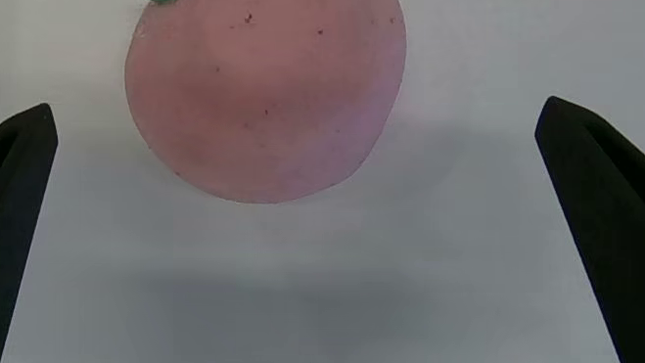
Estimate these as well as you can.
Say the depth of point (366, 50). Around 148 millimetres
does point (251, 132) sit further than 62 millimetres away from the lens Yes
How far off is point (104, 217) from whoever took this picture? Around 171 millimetres
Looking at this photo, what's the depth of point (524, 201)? Around 195 millimetres
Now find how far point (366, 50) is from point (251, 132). Around 33 millimetres
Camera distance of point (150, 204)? Around 173 millimetres
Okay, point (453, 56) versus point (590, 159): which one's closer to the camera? Point (590, 159)
